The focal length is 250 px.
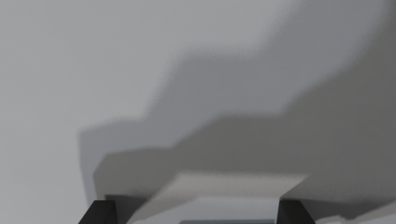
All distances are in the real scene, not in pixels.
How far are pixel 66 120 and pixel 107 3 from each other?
0.051 metres

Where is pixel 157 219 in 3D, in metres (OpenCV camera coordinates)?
(-0.020, 0.052, 0.124)

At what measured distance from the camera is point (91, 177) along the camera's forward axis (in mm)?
117

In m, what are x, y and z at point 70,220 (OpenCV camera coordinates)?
(-0.063, 0.054, 0.126)

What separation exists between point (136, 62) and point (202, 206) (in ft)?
0.240

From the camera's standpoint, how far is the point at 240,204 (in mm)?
120

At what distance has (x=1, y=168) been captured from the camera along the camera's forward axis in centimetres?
11.6

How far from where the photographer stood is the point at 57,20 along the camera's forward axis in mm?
93

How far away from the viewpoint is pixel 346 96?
9.9cm

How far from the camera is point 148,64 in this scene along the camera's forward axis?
0.319 feet

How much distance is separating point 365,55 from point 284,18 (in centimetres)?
3.4

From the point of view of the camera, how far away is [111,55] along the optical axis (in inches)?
3.79

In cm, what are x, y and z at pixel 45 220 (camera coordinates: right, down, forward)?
(-7.6, 5.4, 12.7)

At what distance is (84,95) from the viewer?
0.336 ft

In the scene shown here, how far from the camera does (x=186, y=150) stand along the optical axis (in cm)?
11.0
